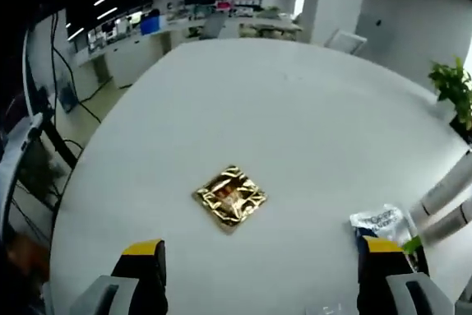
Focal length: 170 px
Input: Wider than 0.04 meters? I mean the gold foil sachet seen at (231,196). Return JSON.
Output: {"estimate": true}
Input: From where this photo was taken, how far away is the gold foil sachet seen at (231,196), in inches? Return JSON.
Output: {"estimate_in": 7.5}
